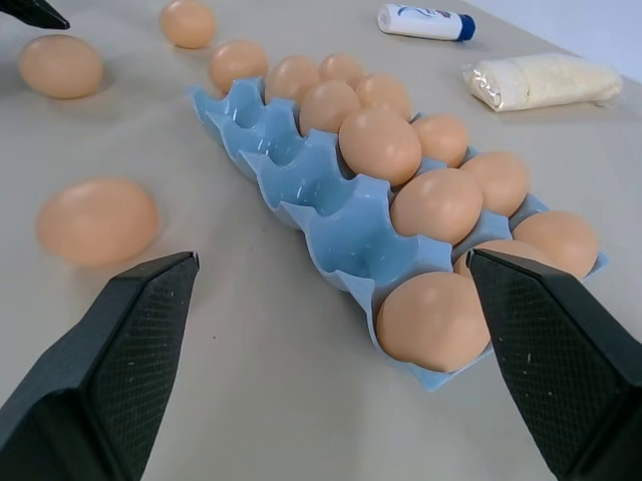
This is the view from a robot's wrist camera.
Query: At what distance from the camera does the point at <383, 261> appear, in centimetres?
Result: The camera is 19.7 cm from the point at <383, 261>.
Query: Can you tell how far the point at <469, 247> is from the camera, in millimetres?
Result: About 203 mm.
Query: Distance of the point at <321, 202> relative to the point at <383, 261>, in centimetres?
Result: 5.0 cm or so.
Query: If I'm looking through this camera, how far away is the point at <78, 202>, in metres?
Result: The depth is 0.172 m.
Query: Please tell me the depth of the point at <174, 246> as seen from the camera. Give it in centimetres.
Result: About 21.0 cm.
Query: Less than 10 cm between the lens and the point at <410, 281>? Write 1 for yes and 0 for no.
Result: 0
